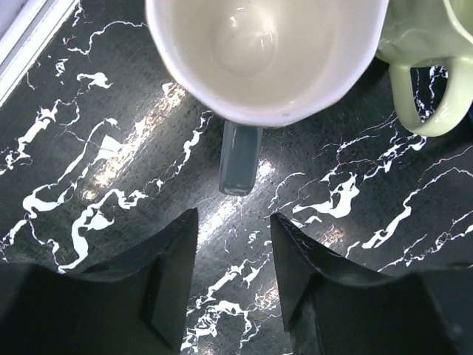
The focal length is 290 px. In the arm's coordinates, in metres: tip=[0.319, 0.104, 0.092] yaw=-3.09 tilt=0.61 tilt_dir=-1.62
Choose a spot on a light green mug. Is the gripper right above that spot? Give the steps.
Light green mug: at (426, 32)
Where the gripper would land: (228, 178)
Error right in the picture ≈ 0.095 m
Error up in the picture ≈ 0.092 m
Picture right, in the arm's axes = (cos(yaw), sin(yaw)) = (cos(-3.09), sin(-3.09)) = (-0.999, -0.052)
Picture up, in the arm's axes = (-sin(yaw), cos(yaw)) = (0.052, -0.999)
Move = error right × picture right + error up × picture up = 0.095 × (-0.999, -0.052) + 0.092 × (0.052, -0.999) = (-0.090, -0.097) m
New position = tip + move = (0.319, 0.104) + (-0.090, -0.097) = (0.229, 0.007) m
Distance to move = √((-0.090)² + (-0.097)²) = 0.132 m
Lined up (within 0.02 m)? 0.132 ≥ 0.02, so no
